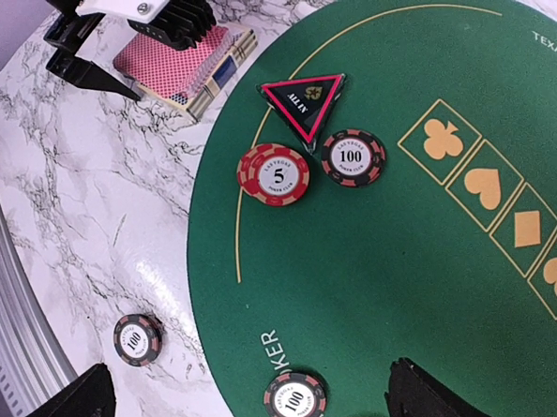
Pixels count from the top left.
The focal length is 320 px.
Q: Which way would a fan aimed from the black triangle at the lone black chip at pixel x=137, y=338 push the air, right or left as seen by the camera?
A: left
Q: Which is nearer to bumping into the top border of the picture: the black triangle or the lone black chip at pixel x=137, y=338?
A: the black triangle
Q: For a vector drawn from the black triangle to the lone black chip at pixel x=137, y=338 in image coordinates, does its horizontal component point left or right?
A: left
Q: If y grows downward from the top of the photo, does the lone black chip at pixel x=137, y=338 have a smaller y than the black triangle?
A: no
